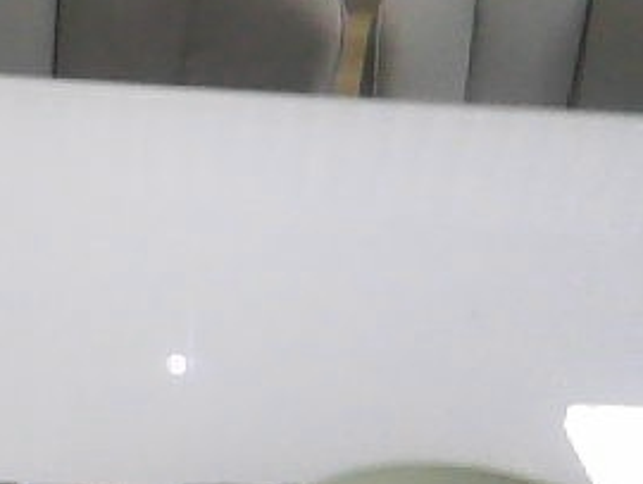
In this image, the depth of the point at (98, 163) is roughly 74.8 cm.
From the look of it, the point at (489, 475) is 49.3 cm from the camera.
Between the point at (258, 370) and the point at (329, 20), the more distant from the lens is the point at (329, 20).
The point at (132, 60) lies at roughly 111.9 cm from the camera.
The distance from the camera to the point at (13, 301) is 59.6 cm.
The depth of the point at (608, 463) is 56.4 cm.
The distance from the point at (608, 463) to the point at (489, 475) is 9.5 cm.
